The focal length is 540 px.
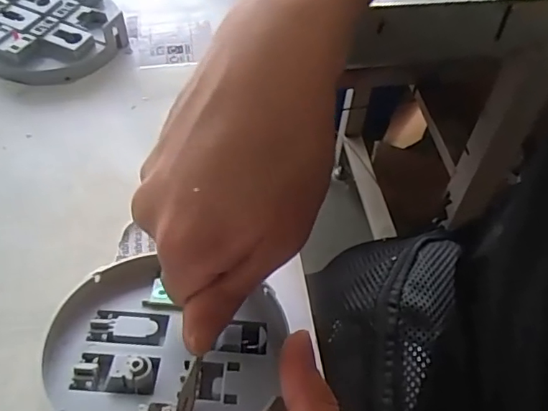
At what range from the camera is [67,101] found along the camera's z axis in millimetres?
367

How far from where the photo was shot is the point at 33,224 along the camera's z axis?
308 millimetres

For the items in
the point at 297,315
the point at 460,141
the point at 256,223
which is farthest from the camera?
the point at 460,141

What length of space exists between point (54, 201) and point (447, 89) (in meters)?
0.612

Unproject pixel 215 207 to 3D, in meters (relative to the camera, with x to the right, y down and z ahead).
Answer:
(-0.022, 0.001, 0.200)

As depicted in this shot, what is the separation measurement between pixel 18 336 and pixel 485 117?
53.7cm

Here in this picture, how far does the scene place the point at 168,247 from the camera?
0.676 feet

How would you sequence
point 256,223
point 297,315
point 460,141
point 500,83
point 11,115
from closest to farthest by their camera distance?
point 256,223 → point 297,315 → point 11,115 → point 500,83 → point 460,141

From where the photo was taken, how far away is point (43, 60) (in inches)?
14.47

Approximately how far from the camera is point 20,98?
0.363 meters

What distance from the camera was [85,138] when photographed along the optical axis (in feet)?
1.140

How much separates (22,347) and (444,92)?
667 millimetres

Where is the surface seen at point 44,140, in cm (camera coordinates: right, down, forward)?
(-14.7, -4.1, 34.5)

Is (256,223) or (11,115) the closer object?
(256,223)

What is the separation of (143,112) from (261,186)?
0.627 feet

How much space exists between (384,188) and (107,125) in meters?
0.888

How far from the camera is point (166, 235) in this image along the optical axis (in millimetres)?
206

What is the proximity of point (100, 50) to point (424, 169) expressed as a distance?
2.872 feet

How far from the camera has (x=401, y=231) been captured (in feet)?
3.947

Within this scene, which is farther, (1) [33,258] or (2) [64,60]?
(2) [64,60]

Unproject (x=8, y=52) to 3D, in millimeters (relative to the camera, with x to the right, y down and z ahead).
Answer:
(-179, -104, 361)

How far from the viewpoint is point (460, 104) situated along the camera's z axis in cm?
75.5

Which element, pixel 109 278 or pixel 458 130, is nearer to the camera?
pixel 109 278
